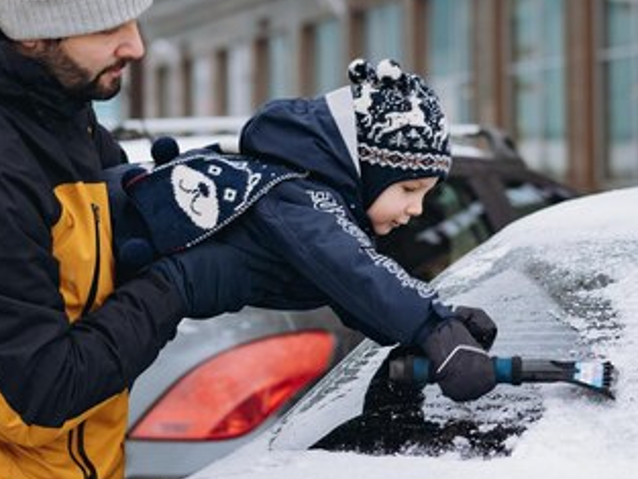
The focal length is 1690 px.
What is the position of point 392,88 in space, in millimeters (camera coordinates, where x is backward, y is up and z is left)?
(-2906, 260, -127)

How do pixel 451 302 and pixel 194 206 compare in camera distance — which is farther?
pixel 451 302

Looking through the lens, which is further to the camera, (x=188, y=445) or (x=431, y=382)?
(x=188, y=445)

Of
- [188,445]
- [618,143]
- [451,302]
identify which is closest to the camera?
[451,302]

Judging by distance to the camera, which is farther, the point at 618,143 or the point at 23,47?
the point at 618,143

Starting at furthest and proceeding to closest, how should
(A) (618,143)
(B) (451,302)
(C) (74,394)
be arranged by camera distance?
1. (A) (618,143)
2. (B) (451,302)
3. (C) (74,394)

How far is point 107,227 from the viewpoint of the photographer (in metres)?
2.71

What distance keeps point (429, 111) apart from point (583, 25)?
2049 centimetres

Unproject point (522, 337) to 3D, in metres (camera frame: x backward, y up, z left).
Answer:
(-2.96, -0.17, -0.36)

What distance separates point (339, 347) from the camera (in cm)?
440

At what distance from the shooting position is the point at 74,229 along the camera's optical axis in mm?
2605

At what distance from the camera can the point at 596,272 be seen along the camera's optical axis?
10.2ft

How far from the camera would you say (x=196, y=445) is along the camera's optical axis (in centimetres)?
418

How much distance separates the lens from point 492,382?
2612 mm

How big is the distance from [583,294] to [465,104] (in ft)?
79.3

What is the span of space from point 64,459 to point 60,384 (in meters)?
0.23

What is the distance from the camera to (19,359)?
7.96ft

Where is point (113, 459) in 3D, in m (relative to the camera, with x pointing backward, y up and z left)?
(-2.74, -0.36, 0.33)

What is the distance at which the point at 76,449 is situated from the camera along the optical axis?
104 inches

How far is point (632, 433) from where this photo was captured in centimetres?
250

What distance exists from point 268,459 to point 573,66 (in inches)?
835

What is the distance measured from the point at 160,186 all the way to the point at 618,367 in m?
0.81

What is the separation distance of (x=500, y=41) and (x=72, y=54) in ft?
76.4
